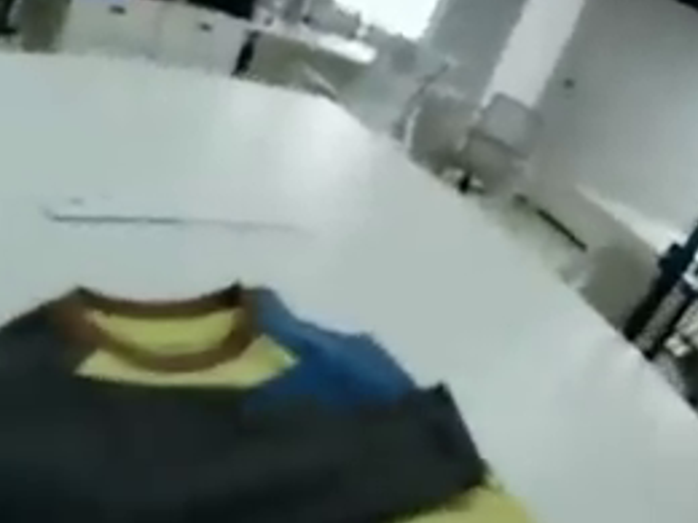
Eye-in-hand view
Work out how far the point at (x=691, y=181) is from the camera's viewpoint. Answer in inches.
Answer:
The picture puts the point at (x=691, y=181) at a depth of 166.6 in.
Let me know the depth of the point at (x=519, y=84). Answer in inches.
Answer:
The distance from the camera to the point at (x=519, y=84) is 171.6 in.
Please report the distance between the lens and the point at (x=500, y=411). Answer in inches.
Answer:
From where the picture was taken, the point at (x=500, y=411) is about 18.1 in away.
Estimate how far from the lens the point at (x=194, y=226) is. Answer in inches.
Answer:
The estimated depth of the point at (x=194, y=226) from the camera is 20.0 in.
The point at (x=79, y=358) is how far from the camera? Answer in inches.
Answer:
In camera coordinates, the point at (x=79, y=358) has a depth of 11.7 in.
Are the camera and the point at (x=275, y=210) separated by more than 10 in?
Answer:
yep
